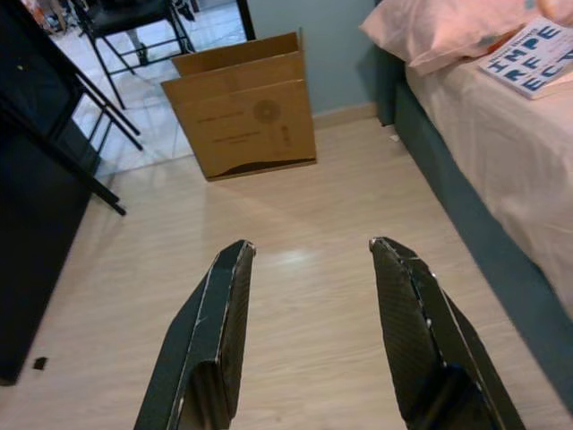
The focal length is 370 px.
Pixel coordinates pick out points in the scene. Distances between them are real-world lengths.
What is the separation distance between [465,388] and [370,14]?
123.3cm

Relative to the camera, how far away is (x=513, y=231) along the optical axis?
2.435 feet

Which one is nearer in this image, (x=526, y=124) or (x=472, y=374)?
(x=472, y=374)

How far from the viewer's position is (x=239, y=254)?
0.094 m

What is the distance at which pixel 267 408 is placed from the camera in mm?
840

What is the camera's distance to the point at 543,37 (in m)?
0.763

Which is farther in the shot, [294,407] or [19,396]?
[19,396]

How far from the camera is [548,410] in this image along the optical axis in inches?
29.28

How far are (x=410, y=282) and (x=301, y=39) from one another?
3.897 feet

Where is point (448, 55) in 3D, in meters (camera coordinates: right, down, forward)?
(0.369, -0.375, 0.851)

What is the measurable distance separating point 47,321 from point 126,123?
2.831ft

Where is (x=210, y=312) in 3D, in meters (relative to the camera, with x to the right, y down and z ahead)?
(-0.016, 0.020, 0.077)

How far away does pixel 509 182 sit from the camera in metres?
0.735

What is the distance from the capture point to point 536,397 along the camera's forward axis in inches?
30.02

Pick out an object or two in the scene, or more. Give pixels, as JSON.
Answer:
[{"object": "cardboard box", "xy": [243, 102]}]

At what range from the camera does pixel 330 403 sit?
32.40 inches

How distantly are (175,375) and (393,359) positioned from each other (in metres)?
0.053
